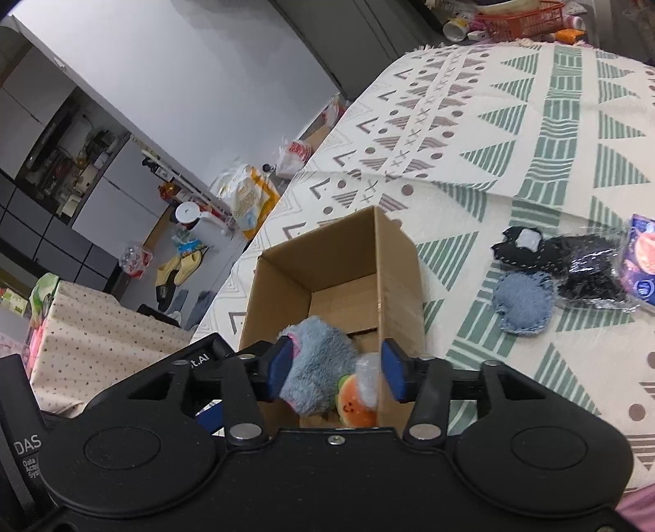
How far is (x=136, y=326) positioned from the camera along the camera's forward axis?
2.189ft

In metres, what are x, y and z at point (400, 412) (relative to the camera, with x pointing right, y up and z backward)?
(0.041, -0.091, -0.177)

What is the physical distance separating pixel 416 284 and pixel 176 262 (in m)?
1.73

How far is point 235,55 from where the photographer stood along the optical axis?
1087mm

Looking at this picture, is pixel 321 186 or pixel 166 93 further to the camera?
pixel 166 93

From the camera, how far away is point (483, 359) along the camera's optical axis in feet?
0.74

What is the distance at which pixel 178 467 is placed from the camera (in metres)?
0.04

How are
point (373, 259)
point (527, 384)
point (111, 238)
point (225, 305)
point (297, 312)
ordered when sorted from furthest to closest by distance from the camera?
point (111, 238)
point (225, 305)
point (297, 312)
point (373, 259)
point (527, 384)

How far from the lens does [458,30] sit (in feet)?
1.77

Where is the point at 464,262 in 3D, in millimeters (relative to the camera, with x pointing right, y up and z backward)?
(127, 7, -286)

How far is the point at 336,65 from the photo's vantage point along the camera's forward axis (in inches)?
53.24

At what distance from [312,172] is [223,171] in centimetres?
86.0

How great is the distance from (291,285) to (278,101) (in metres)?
1.29

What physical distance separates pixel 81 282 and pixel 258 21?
2611mm

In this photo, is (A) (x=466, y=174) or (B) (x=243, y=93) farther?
(B) (x=243, y=93)

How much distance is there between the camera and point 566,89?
0.936ft

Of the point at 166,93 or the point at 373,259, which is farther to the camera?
the point at 166,93

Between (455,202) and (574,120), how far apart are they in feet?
0.69

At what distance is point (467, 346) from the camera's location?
24.1 cm

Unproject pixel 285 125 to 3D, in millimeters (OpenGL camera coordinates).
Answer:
(-248, 719, -1387)

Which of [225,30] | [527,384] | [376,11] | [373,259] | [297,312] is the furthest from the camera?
[225,30]

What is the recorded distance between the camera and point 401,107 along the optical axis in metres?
0.46

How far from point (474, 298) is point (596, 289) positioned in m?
0.12
